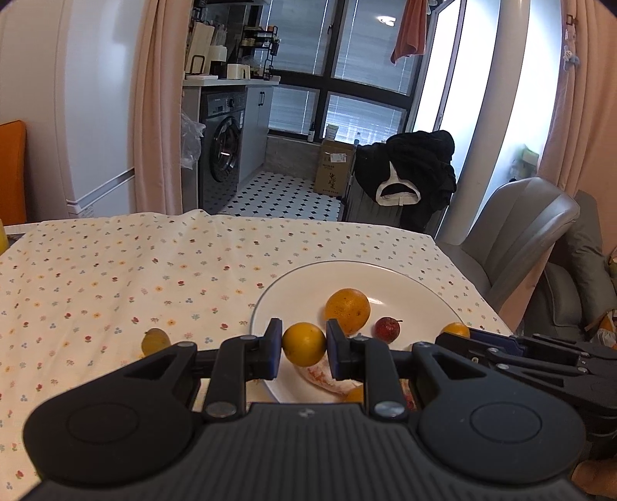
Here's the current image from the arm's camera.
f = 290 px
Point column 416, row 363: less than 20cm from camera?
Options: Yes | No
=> Yes
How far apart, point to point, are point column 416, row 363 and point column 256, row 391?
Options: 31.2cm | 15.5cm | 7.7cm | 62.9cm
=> 15.5cm
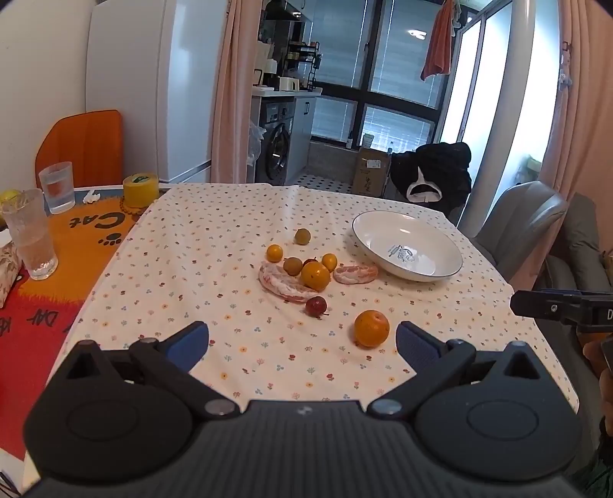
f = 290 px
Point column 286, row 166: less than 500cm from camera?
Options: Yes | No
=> Yes
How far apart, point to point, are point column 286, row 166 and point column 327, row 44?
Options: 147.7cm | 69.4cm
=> 147.7cm
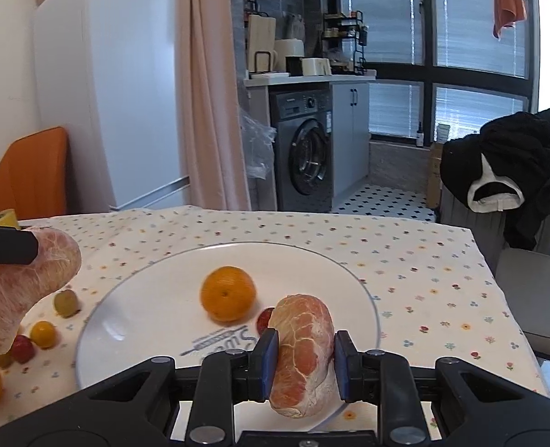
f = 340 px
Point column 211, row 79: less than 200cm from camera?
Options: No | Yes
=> Yes
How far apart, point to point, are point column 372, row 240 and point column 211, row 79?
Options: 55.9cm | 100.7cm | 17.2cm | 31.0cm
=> 100.7cm
